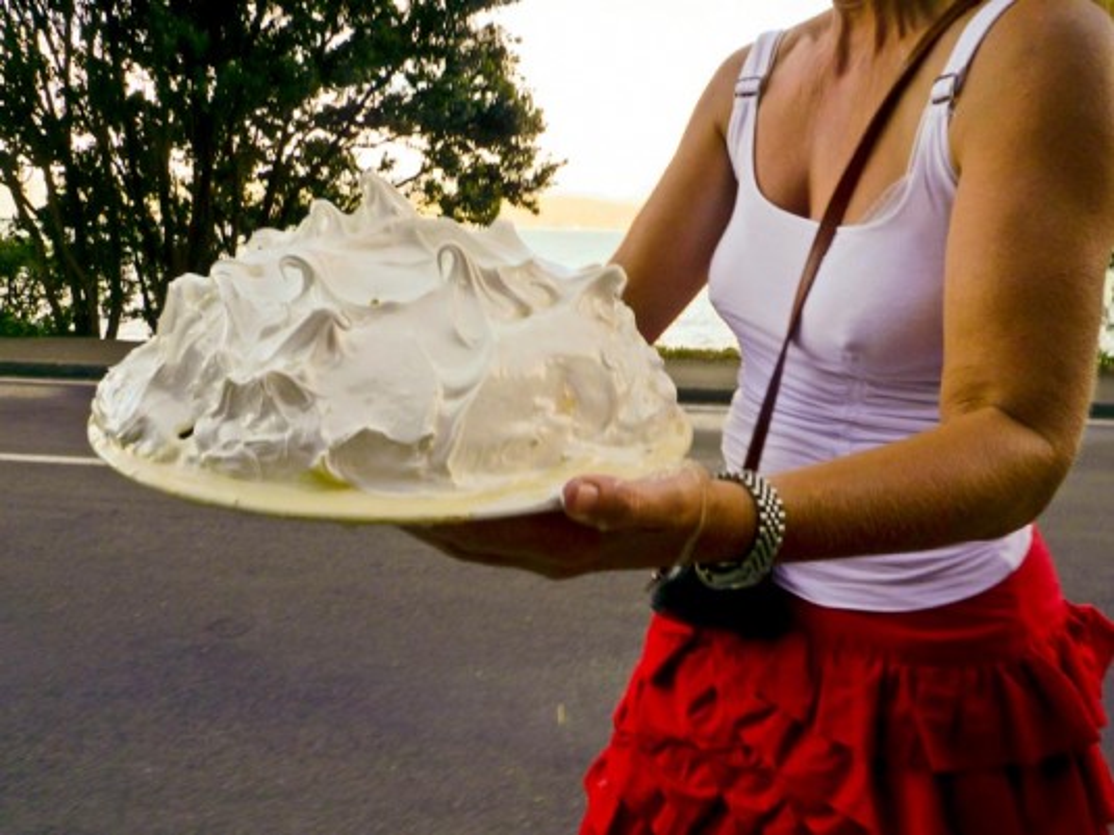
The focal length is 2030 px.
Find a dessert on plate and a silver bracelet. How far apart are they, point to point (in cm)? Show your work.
Dessert on plate: pixel (390, 375), depth ≈ 116.4 cm
Silver bracelet: pixel (763, 538), depth ≈ 103.2 cm
Offset in the image plane ≈ 21.8 cm
Depth offset = 116.4 - 103.2 = 13.2 cm
Distance = √(offset in the image plane² + depth offset²) = √(21.8² + 13.2²) = 25.5 cm
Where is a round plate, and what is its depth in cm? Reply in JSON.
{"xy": [363, 500], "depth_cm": 111.1}
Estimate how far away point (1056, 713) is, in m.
1.174
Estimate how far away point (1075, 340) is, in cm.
104.4
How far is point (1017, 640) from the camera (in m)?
1.184
